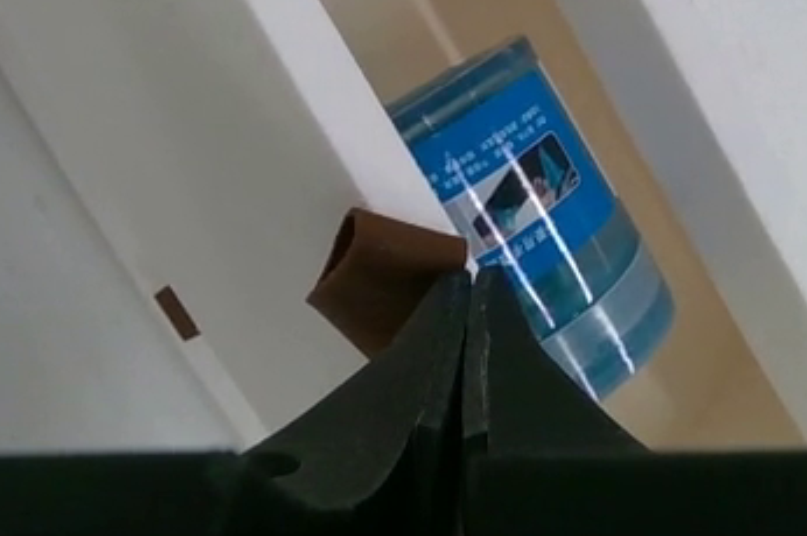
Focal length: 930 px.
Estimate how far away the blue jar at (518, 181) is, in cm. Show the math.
Actual span ≈ 7.3 cm
Edge pixels: (453, 68), (631, 377)
Span in the image = √((631 - 453)² + (377 - 68)²) = 357 px
Depth = focal length · actual span / span in the image = 930 · 7.3 / 357 = 19.0 cm
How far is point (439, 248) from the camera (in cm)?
15.1
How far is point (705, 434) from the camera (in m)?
0.26
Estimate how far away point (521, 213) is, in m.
0.18
